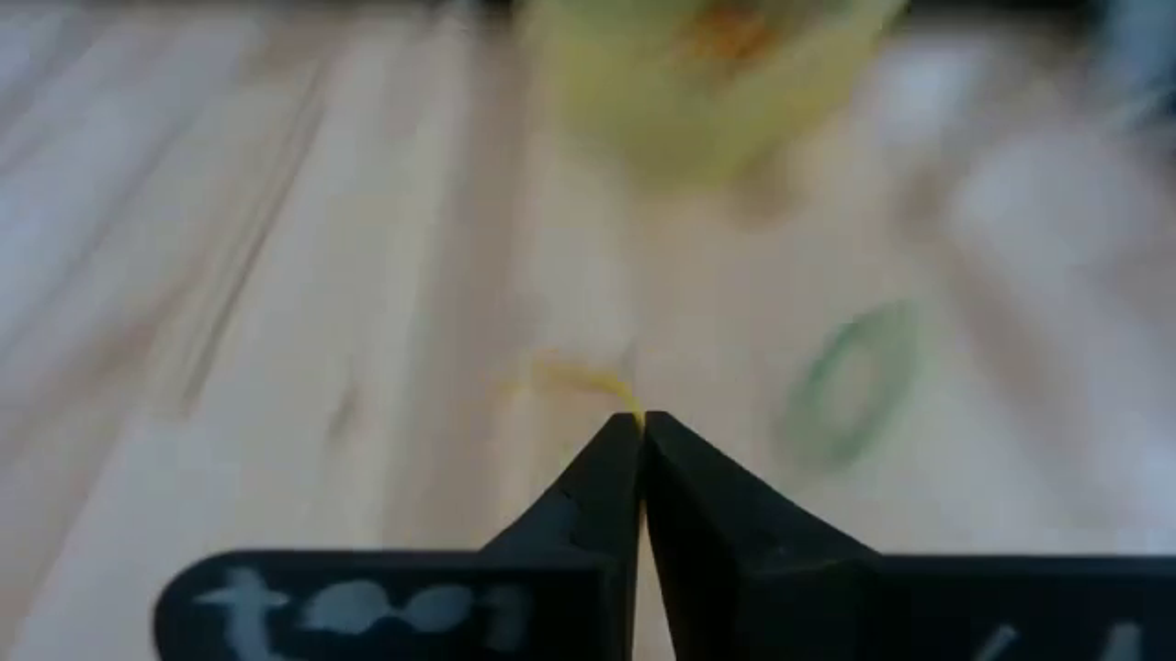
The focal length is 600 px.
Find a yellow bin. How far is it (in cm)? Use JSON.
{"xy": [688, 81], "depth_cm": 25.4}
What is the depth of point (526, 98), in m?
0.315
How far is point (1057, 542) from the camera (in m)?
0.183
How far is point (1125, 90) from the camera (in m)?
0.343
